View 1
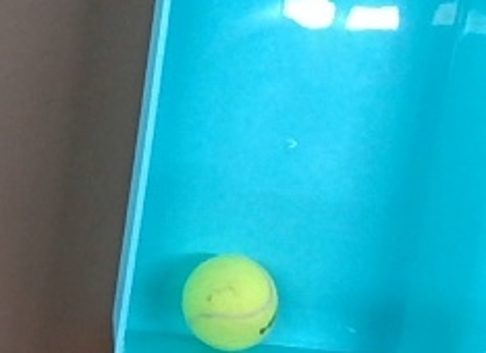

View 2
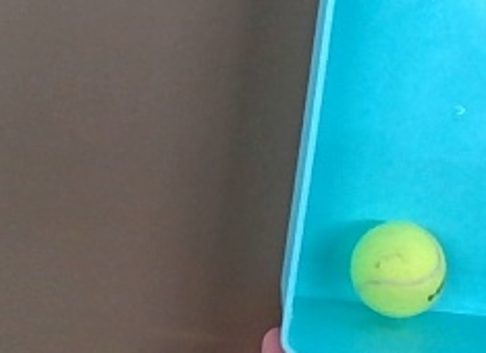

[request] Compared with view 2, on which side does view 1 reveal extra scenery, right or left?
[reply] right
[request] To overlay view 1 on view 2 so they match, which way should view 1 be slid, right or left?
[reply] right
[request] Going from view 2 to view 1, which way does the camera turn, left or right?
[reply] right
